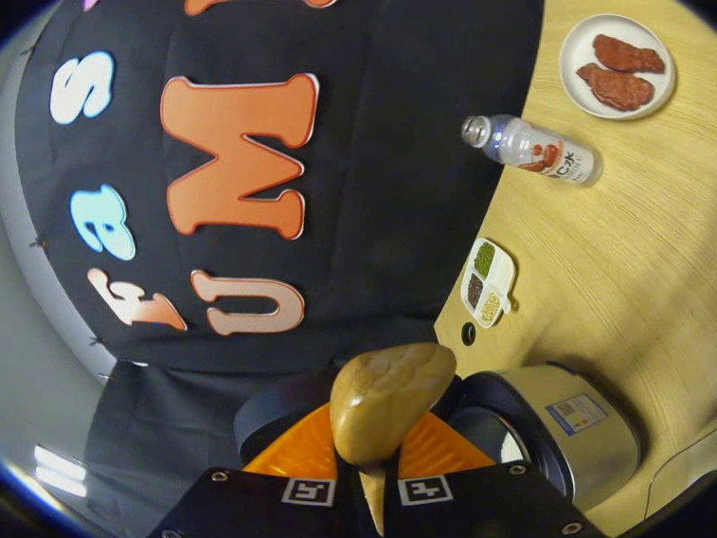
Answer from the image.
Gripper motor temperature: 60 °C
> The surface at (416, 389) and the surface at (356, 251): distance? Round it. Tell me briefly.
Straight line: 23 inches.
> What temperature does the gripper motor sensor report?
60 °C
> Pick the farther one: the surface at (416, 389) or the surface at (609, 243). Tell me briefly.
The surface at (609, 243) lies farther out.
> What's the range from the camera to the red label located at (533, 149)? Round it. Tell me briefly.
It's about 10 inches away.
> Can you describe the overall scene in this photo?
A gripper with orange fingers holds a tan, rounded object above a light wooden table, seen through a wide-angle lens. On the table are a plate of meat, a bottle, a divided dish and a rounded appliance. Behind it hangs a black cloth decorated with large colourful letters.
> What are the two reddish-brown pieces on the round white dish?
They look like two pieces of meat.
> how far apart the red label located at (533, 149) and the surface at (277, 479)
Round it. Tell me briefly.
Approximately 14 inches.
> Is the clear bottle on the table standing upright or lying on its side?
Standing upright
